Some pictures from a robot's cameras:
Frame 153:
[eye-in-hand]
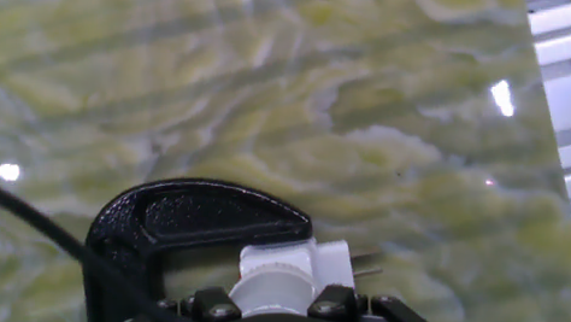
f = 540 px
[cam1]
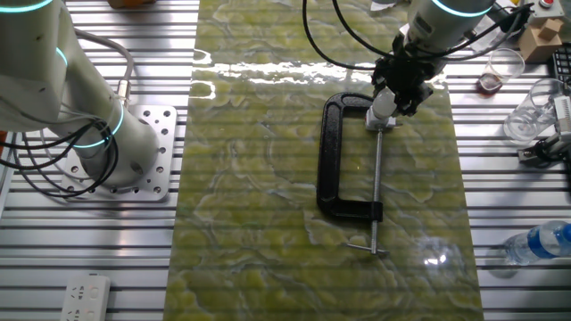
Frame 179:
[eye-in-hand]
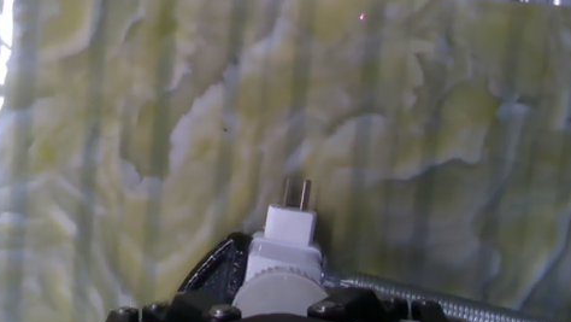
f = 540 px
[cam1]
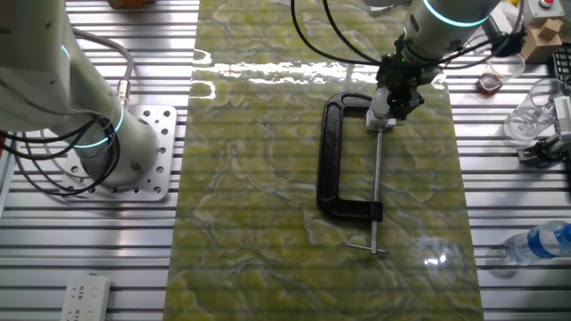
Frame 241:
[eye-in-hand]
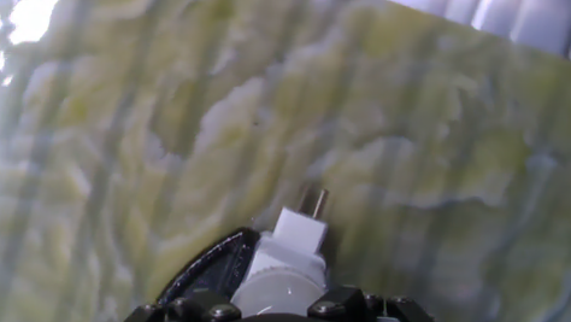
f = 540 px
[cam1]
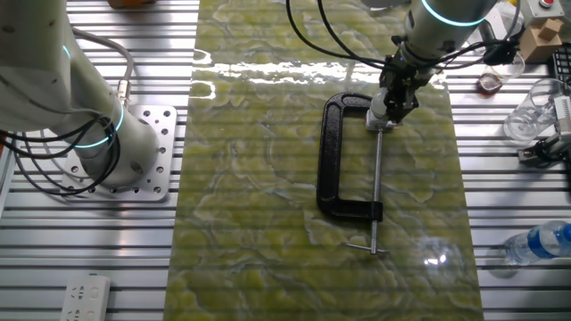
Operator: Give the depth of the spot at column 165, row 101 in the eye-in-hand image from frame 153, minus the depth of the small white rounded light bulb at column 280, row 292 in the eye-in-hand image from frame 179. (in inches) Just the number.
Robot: 3.7
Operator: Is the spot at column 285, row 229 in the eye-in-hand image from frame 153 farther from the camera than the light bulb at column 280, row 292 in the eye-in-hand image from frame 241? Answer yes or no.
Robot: Yes
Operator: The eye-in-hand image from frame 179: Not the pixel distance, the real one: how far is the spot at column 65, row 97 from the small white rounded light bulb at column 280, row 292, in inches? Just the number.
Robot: 7.0
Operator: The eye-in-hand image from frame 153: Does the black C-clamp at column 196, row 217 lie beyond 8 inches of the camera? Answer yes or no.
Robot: Yes
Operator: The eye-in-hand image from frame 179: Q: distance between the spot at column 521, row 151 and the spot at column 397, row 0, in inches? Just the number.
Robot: 4.5
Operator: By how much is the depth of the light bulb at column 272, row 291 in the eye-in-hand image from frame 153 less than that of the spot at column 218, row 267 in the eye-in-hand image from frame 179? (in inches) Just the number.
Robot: 2.8
